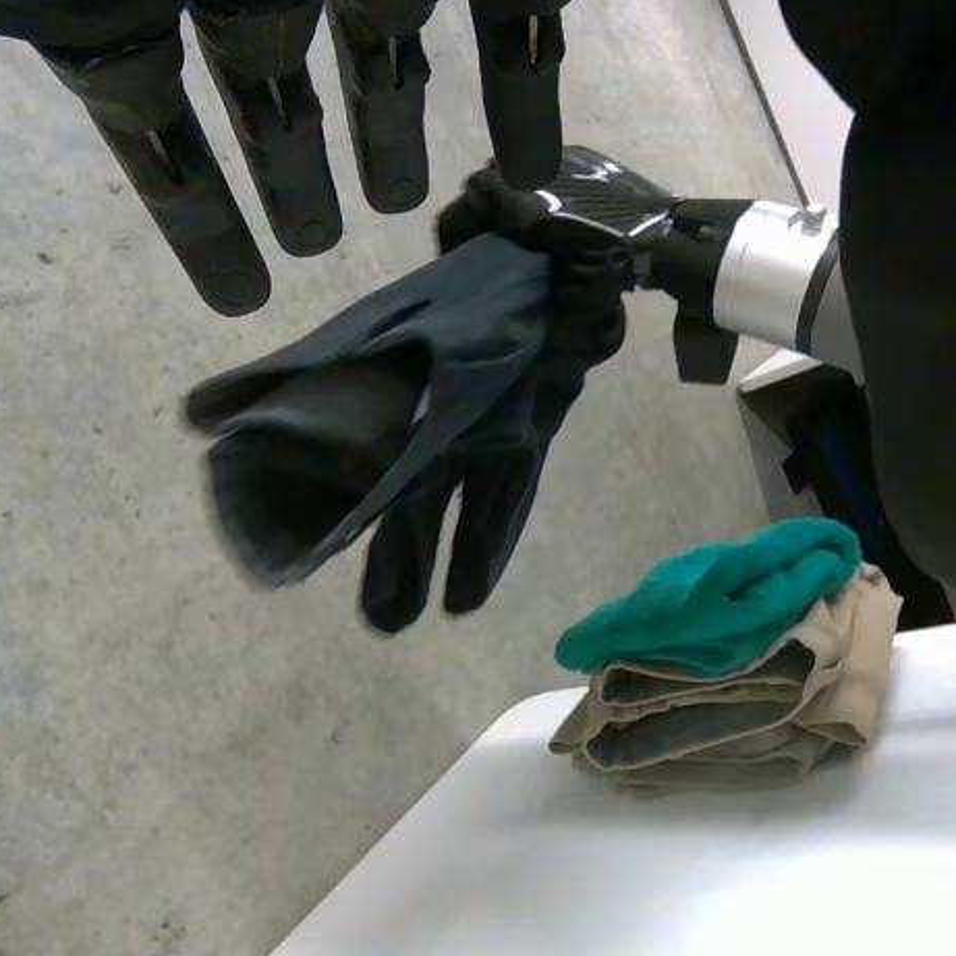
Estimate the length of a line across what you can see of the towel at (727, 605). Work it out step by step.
Physical span ≈ 24.4 cm
Opposite edges: (560, 662), (859, 562)
Span in the image = √((859 − 560)² + (662 − 562)²) = 315 px
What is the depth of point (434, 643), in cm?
89.1
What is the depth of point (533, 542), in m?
1.071
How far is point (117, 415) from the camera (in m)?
0.687
